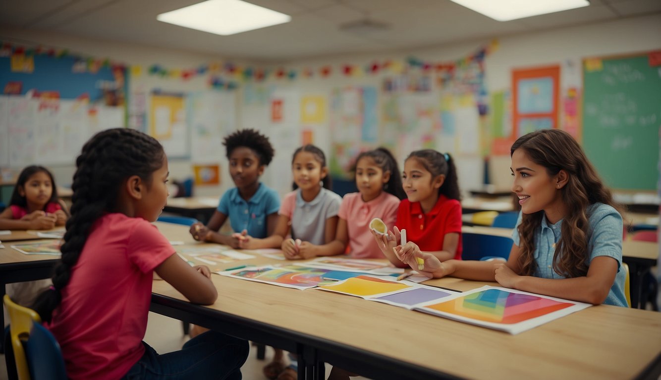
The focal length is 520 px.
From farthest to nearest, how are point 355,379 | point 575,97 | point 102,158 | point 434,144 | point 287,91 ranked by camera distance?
1. point 287,91
2. point 434,144
3. point 575,97
4. point 355,379
5. point 102,158

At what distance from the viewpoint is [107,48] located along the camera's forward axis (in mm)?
5812

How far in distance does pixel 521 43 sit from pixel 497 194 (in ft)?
5.30

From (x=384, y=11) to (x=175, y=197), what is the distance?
120 inches

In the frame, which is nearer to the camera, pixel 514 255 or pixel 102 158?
pixel 102 158

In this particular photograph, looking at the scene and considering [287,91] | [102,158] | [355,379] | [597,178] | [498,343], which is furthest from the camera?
[287,91]

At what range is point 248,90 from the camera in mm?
7250

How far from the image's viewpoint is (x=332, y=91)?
6.82m

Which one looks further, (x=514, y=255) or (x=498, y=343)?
(x=514, y=255)

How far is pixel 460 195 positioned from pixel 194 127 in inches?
204

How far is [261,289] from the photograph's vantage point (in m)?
1.61

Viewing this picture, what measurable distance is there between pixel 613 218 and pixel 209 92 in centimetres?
609

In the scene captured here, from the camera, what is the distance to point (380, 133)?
6461 mm

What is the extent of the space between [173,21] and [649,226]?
4303mm

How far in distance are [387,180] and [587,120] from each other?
3.40 metres

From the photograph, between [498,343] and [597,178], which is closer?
[498,343]

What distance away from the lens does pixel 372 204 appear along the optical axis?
7.98ft

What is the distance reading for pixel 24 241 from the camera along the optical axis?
2545mm

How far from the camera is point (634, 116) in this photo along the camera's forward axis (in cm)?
479

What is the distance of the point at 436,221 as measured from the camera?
2.13m

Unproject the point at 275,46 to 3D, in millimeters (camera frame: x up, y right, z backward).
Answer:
(1705, -657, -6195)

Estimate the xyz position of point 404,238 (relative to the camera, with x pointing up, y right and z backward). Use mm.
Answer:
(-157, 236, -1675)

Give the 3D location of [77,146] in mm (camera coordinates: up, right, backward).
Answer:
(479, -2765, -5699)
